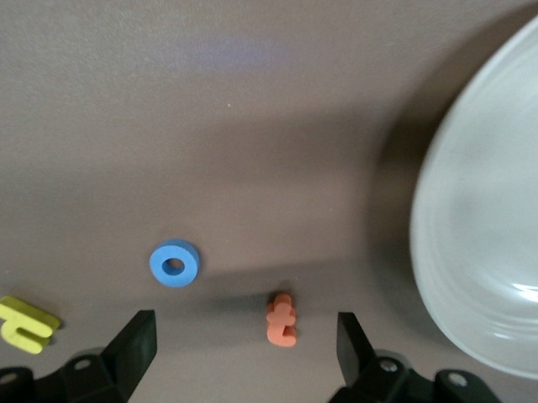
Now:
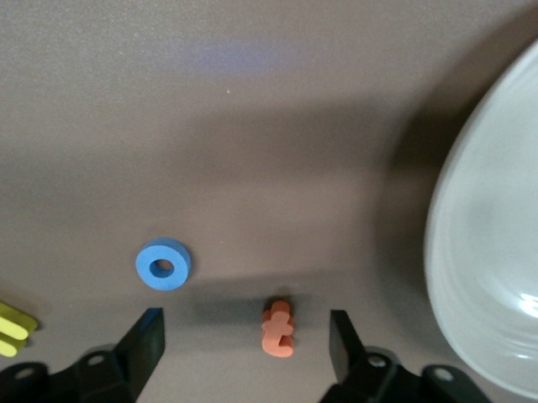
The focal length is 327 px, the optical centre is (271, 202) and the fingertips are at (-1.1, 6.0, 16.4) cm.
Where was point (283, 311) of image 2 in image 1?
[285, 302]
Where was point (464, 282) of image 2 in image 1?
[451, 271]
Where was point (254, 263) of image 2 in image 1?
[257, 259]
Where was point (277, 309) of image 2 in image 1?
[280, 302]
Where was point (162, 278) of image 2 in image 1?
[174, 275]
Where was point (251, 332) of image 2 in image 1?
[257, 324]
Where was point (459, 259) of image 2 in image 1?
[445, 250]
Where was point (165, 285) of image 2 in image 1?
[176, 282]
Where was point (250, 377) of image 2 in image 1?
[257, 367]
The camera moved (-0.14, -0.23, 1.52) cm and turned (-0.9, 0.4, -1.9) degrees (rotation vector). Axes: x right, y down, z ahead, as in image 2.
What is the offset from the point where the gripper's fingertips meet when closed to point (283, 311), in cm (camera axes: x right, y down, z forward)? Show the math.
Same point in image 1: (285, 302)
Lens distortion: small
Without the rotation = (285, 302) rotated by (0.9, -0.4, 1.9) degrees = (279, 297)
Shift in y = 297 - 311 = -14 px
Pixels from centre = 297 - 202 = 95 px
Depth = (focal length * move down - pixels from centre * move ahead) / shift = (327 * (-0.23) - 95 * 1.52) / (-14) = (-75.21 - 144.4) / (-14) = -219.61 / (-14) = 15.7 cm
Right of the camera = (x - centre x) * depth / focal length = (283 - 271) * 15.7 / 327 = 0.6 cm
Down from the camera = (y - centre y) * depth / focal length = (311 - 202) * 15.7 / 327 = 5.2 cm
Offset = (right, down, depth) - fingertips = (0.6, 5.2, 15.7) - (-1.1, 6.0, 16.4) = (1.7, -0.8, -0.7) cm
Would the fingertips close on that exact spot? yes
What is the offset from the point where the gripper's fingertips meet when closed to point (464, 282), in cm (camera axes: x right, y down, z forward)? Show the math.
Same point in image 1: (451, 271)
Lens distortion: small
Without the rotation = (451, 271) rotated by (0.9, -0.4, 1.9) degrees = (445, 271)
Shift in x = 445 - 464 = -19 px
Pixels from centre = 445 - 271 = 174 px
Depth = (focal length * move right - pixels from centre * move ahead) / shift = (327 * (-0.14) - 174 * 1.52) / (-19) = (-45.78 - 264.48) / (-19) = -310.26 / (-19) = 16.3 cm
Right of the camera ≈ 9.8 cm
Down from the camera ≈ 4.0 cm
Offset = (right, down, depth) - fingertips = (9.8, 4.0, 16.3) - (-1.1, 6.0, 16.4) = (10.9, -2.0, -0.1) cm
Would the fingertips close on that exact spot? no
